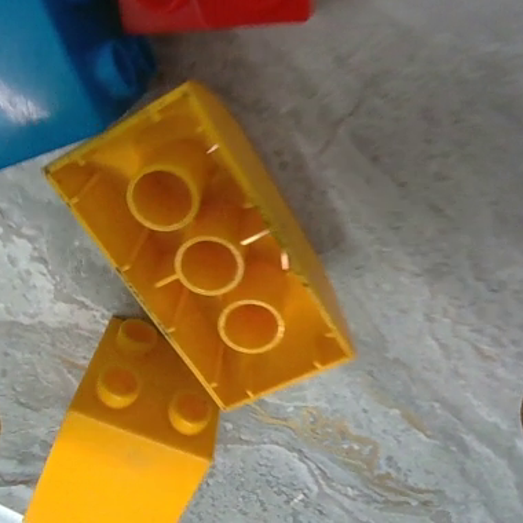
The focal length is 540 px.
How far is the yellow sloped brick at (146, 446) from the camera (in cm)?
10.9
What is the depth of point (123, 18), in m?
0.089
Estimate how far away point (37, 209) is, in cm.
12.4
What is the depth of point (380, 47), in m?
0.107
